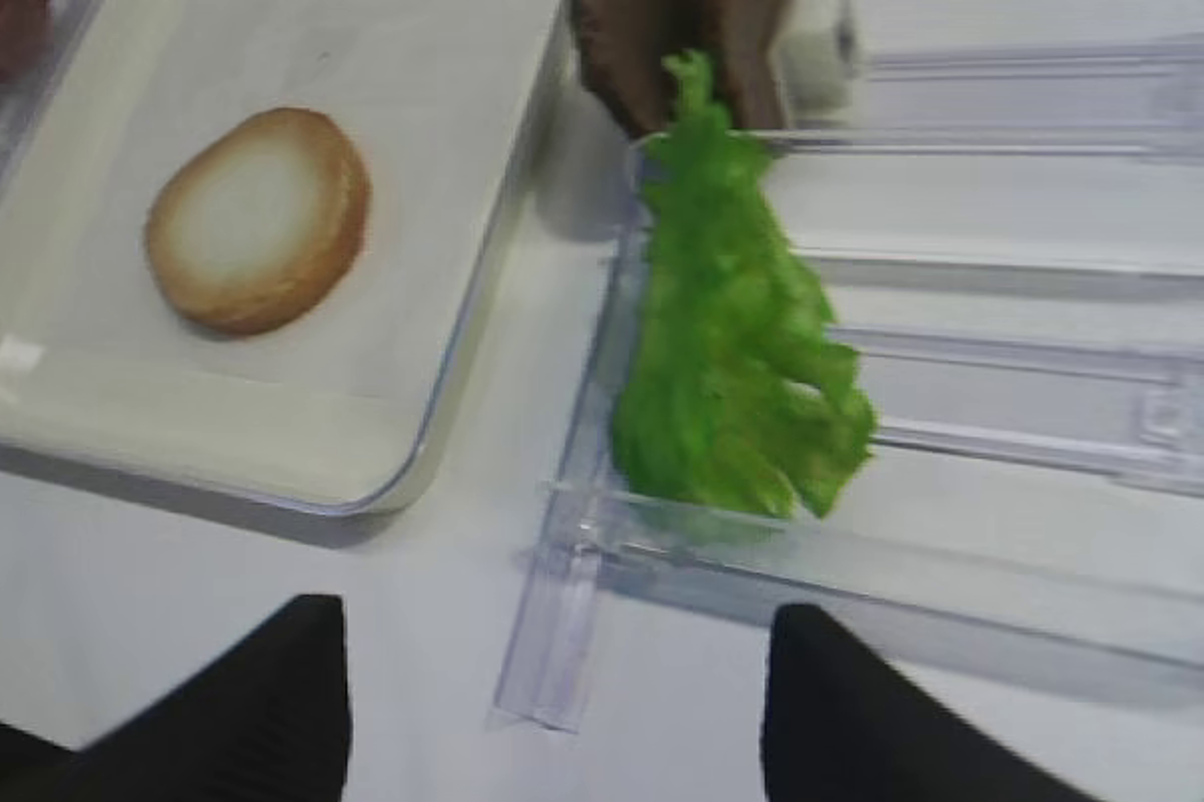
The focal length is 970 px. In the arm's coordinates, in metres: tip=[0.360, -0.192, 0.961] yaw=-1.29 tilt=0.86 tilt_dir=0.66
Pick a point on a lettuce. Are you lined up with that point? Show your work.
Lettuce: pixel (745, 413)
Where the gripper would land, going straight down: (803, 760)
Error right in the image ≈ 0.002 m
Error up in the image ≈ 0.080 m
Image right, in the arm's axes = (cos(yaw), sin(yaw)) = (cos(-1.29), sin(-1.29)) = (0.277, -0.961)
Image up, in the arm's axes = (-sin(yaw), cos(yaw)) = (0.961, 0.277)
Move = error right * image right + error up * image up = 0.002 * (0.277, -0.961) + 0.080 * (0.961, 0.277) = (0.077, 0.020) m
Goal = tip + move = (0.360, -0.192) + (0.077, 0.020) = (0.437, -0.172) m
Length of the move = sqrt(0.077^2 + 0.020^2) = 0.080 m
Lined up (within 0.02 m)? 0.080 >= 0.02, so no
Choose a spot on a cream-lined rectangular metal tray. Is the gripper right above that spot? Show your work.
Cream-lined rectangular metal tray: pixel (56, 350)
Where the gripper would land, going straight down: (803, 760)
Error right in the image ≈ -0.296 m
Error up in the image ≈ 0.177 m
Image right, in the arm's axes = (cos(yaw), sin(yaw)) = (cos(-1.29), sin(-1.29)) = (0.277, -0.961)
Image up, in the arm's axes = (-sin(yaw), cos(yaw)) = (0.961, 0.277)
Move = error right * image right + error up * image up = -0.296 * (0.277, -0.961) + 0.177 * (0.961, 0.277) = (0.088, 0.333) m
Goal = tip + move = (0.360, -0.192) + (0.088, 0.333) = (0.448, 0.141) m
Length of the move = sqrt(0.088^2 + 0.333^2) = 0.344 m
Lined up (within 0.02 m)? 0.344 >= 0.02, so no
